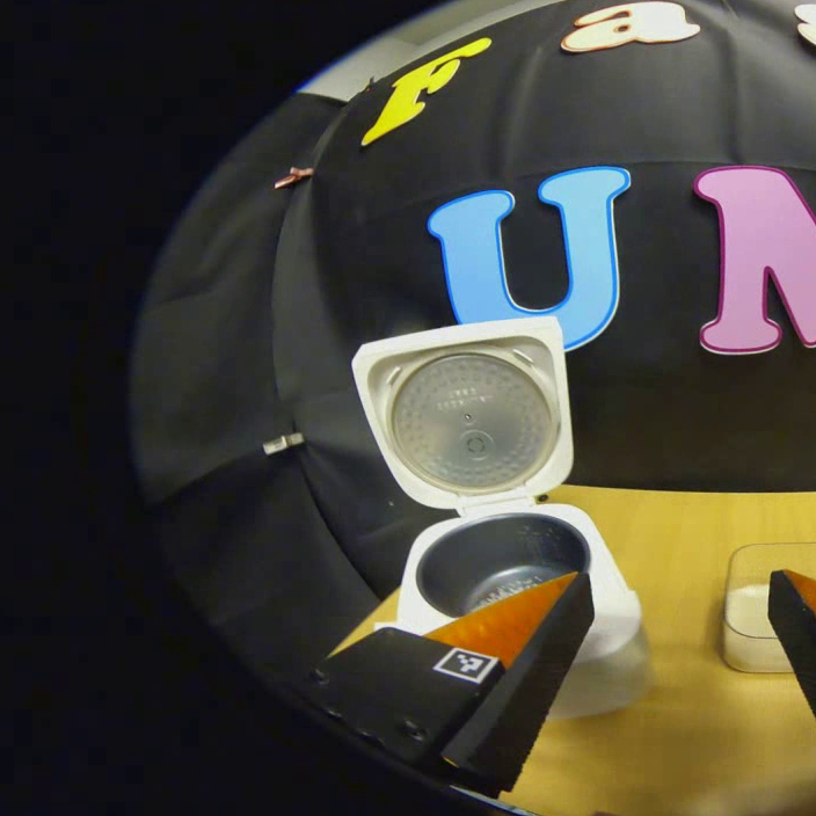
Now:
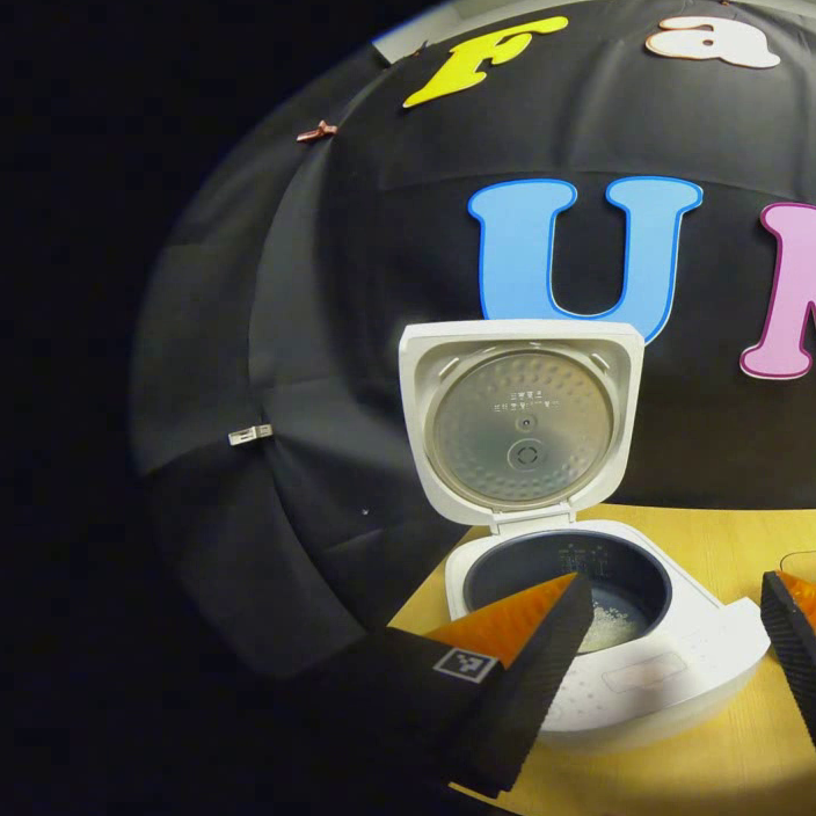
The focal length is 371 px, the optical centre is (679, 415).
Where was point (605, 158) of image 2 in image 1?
[534, 160]
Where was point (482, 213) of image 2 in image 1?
[439, 231]
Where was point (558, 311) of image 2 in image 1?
[517, 309]
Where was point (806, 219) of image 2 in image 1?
[746, 181]
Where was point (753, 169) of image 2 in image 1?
[683, 141]
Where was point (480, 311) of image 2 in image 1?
[455, 318]
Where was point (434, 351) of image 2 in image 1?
[380, 364]
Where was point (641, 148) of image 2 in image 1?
[567, 144]
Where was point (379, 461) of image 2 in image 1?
hidden
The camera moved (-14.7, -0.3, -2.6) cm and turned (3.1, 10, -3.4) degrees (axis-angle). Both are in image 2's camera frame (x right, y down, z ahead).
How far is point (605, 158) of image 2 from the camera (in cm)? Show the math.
Match in image 1: (534, 160)
Lens distortion: too large to triangulate
Estimated depth: about 39.8 cm
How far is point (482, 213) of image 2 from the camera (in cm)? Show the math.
Match in image 1: (439, 231)
Lens distortion: too large to triangulate
Estimated depth: about 40.8 cm
